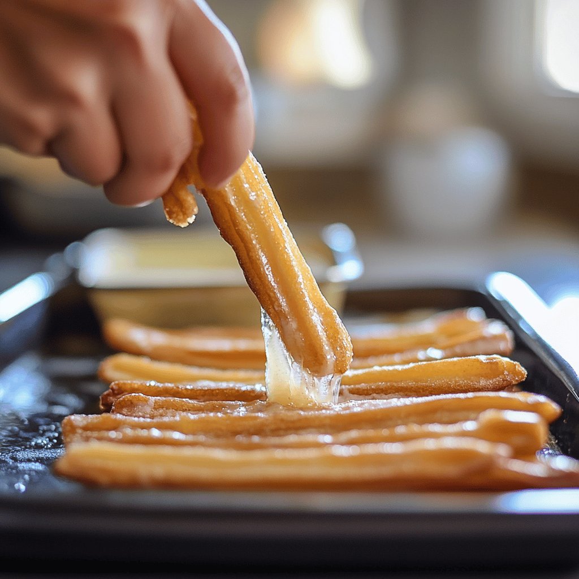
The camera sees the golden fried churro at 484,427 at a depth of 12.5 inches.
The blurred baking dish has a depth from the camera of 20.7 inches.
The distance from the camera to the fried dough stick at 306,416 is 13.3 inches.
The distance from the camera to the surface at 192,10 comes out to 11.9 inches.
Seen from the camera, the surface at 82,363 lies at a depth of 18.6 inches.
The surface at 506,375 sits 14.3 inches from the camera.
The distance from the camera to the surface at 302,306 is 14.0 inches.
